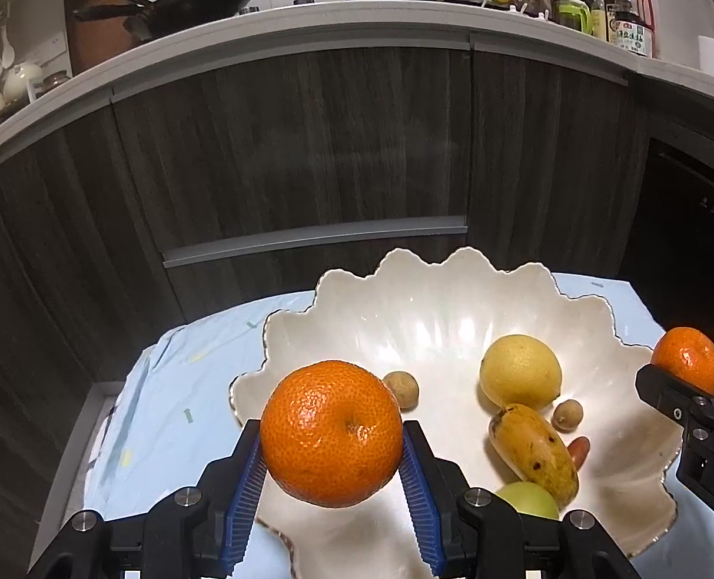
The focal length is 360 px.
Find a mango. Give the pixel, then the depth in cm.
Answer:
(536,449), 16.7 cm

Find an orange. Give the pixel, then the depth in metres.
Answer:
(330,432), 0.091 metres

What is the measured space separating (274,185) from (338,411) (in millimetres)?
545

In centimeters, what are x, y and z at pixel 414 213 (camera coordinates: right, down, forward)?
(10.4, -13.8, 63.5)

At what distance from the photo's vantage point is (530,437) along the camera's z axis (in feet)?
0.569

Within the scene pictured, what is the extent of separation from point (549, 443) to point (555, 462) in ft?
0.039

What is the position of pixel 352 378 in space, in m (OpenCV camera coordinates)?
(-0.001, 0.026, 0.105)

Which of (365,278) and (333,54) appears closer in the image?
(365,278)

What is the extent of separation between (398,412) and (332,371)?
0.024 metres

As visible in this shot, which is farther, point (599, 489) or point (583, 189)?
point (583, 189)

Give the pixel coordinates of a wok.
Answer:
(194, 2)

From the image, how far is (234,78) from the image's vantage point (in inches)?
18.40

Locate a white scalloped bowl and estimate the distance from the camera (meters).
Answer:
(454, 302), 0.297 meters

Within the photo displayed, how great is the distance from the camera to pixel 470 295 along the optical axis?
295 mm

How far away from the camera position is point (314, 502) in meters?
0.090

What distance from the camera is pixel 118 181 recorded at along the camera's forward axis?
52.5cm

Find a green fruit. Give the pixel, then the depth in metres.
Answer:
(528,498), 0.144 metres

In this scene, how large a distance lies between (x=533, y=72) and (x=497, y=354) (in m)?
0.541

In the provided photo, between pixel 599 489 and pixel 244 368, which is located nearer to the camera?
pixel 599 489

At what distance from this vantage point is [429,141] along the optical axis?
56.1 centimetres

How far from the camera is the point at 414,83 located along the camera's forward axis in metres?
0.502

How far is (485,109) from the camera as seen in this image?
0.529 metres

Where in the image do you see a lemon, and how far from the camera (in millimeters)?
(520, 372), 211 millimeters
